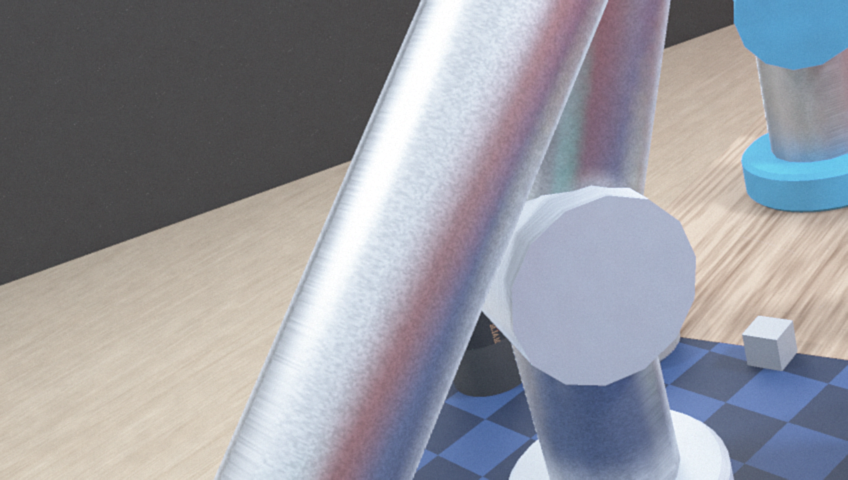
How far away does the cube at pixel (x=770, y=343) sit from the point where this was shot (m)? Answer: approx. 0.69 metres
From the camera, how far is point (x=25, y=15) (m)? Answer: approx. 3.91 metres
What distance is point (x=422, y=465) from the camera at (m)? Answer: approx. 0.71 metres
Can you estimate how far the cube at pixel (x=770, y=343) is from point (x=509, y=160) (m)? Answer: approx. 0.34 metres
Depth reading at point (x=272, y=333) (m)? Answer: approx. 3.16 metres
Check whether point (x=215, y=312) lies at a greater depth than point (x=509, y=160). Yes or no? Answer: yes
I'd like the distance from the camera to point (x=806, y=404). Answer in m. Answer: approx. 0.66 metres
